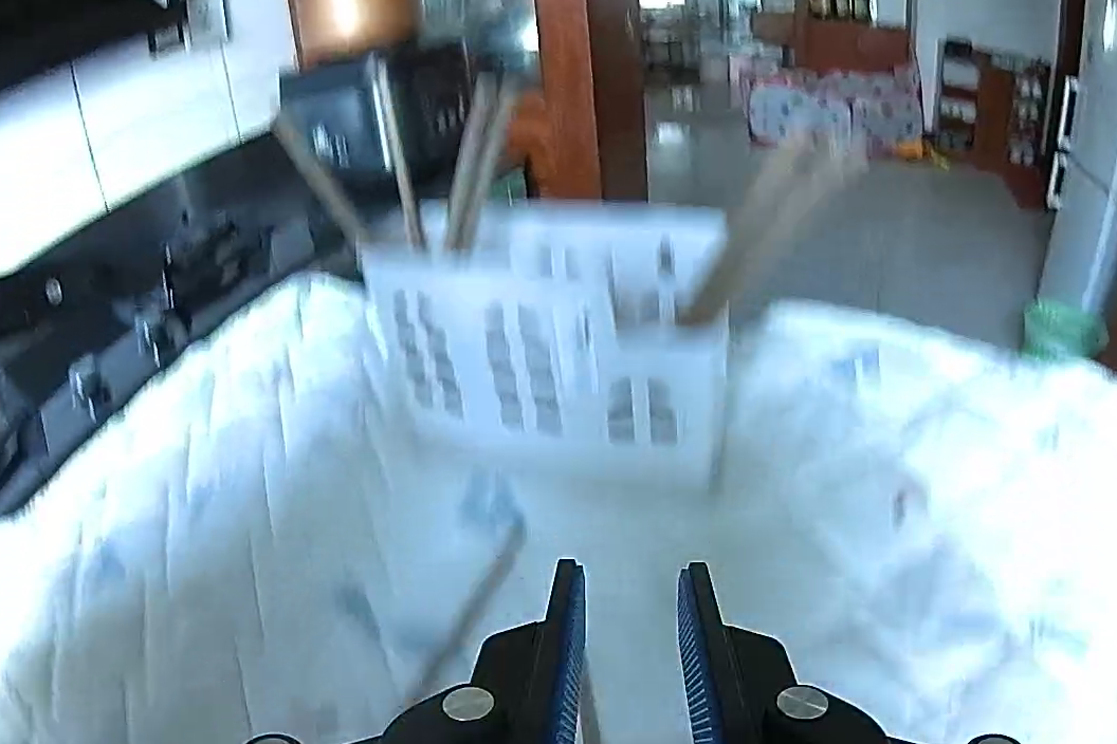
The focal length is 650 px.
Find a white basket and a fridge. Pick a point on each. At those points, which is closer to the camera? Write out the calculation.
White basket: at (539, 346), depth ≈ 31.6 cm
Fridge: at (1110, 116), depth ≈ 129.7 cm
Depths: 31.6 < 129.7
Answer: white basket
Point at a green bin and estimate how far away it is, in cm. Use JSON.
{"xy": [1057, 332], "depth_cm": 151.5}
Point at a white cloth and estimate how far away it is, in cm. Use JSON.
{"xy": [928, 508], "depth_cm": 33.9}
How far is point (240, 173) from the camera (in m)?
1.03
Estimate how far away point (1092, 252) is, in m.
1.48
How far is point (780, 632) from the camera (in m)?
0.29
